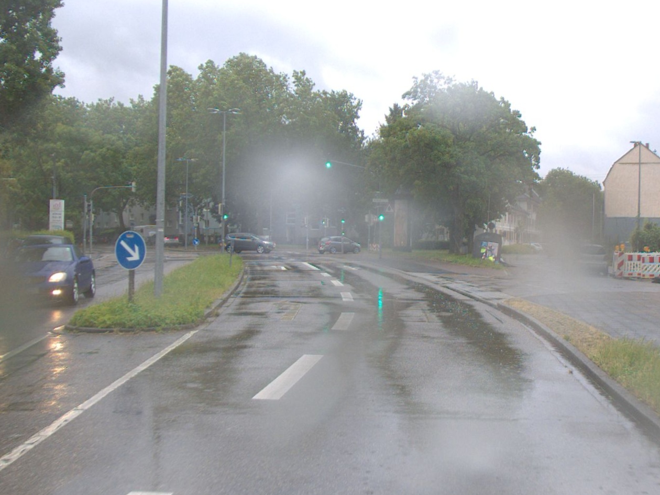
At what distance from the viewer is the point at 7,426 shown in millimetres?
6766

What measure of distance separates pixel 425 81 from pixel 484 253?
46.9ft

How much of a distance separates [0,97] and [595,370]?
3189 centimetres

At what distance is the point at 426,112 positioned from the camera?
50.3 meters

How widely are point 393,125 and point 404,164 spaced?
3479mm

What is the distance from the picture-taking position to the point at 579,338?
12043 millimetres

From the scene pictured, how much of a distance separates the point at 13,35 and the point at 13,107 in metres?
2.81

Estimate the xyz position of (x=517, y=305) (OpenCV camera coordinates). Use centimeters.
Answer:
(393, 116, 1748)

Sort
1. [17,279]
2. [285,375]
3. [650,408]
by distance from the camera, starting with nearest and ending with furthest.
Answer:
1. [650,408]
2. [285,375]
3. [17,279]

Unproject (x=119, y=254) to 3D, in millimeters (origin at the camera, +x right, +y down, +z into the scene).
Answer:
(-3348, 99, 13906)

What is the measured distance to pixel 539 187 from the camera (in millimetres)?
51825

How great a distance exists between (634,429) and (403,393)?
221cm

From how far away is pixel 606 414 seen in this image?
283 inches

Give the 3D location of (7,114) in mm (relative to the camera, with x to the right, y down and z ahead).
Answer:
(-13551, -5352, 36978)

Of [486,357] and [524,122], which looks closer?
[486,357]

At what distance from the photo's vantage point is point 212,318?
15.1 m

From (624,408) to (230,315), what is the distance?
9229 mm

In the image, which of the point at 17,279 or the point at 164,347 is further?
the point at 17,279

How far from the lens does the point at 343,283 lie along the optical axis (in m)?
26.0

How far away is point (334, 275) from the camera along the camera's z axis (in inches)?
1229

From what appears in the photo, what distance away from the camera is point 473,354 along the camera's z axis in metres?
10.7

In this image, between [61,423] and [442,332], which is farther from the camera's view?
[442,332]

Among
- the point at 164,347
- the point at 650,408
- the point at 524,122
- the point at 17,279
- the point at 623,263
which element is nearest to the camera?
the point at 650,408
